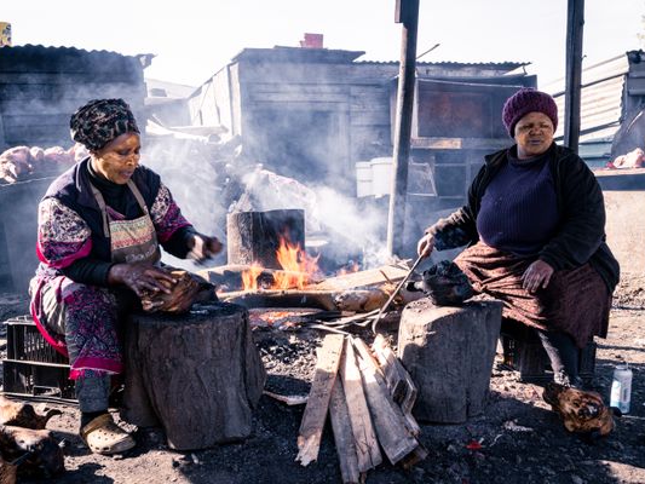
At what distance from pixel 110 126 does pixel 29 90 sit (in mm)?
11353

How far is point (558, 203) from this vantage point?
140 inches

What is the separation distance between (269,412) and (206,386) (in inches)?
23.7

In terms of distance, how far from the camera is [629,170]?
9.44 metres

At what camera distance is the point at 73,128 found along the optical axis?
3.33 meters

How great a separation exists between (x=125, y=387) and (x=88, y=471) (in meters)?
0.52

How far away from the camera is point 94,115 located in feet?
10.7

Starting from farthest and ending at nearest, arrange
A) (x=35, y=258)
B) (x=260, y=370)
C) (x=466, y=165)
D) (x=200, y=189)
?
(x=466, y=165) > (x=200, y=189) > (x=35, y=258) > (x=260, y=370)

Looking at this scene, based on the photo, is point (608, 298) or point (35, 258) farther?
point (35, 258)

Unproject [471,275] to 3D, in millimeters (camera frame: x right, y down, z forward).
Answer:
(1172, 262, 4161)

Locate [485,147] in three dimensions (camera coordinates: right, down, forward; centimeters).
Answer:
(409, -238, 1324)

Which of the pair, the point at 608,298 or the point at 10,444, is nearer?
the point at 10,444

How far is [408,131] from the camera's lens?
668 centimetres

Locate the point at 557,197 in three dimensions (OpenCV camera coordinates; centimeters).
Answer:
(158, -30, 355)

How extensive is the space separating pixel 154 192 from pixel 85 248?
2.36 feet

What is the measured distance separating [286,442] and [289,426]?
176 mm

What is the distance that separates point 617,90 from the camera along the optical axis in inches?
603

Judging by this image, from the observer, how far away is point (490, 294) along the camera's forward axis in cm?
395

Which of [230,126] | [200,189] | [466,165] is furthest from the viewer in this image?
[230,126]

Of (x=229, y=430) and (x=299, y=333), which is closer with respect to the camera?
(x=229, y=430)

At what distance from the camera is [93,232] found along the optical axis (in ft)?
10.7

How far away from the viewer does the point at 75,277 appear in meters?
3.09

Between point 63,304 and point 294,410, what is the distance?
1593 millimetres
